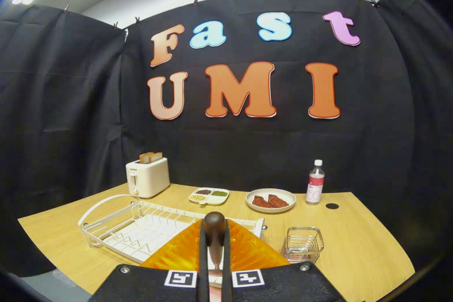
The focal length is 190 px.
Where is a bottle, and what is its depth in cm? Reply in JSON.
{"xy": [315, 182], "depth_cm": 59.3}
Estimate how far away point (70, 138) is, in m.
0.818
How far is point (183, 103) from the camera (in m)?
0.967
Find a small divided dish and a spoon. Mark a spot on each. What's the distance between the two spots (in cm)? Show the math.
Small divided dish: at (208, 195), depth: about 72.5 cm
Spoon: at (214, 225), depth: about 11.8 cm
Difference across the image: about 17.4 cm
Depth difference = 72.5 - 11.8 = 60.7 cm
Straight-line distance = sqrt(difference across the image^2 + depth difference^2) = sqrt(17.4^2 + 60.7^2) = 63.1 cm
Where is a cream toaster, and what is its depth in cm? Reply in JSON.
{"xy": [148, 176], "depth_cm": 68.3}
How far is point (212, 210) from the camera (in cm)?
61.1
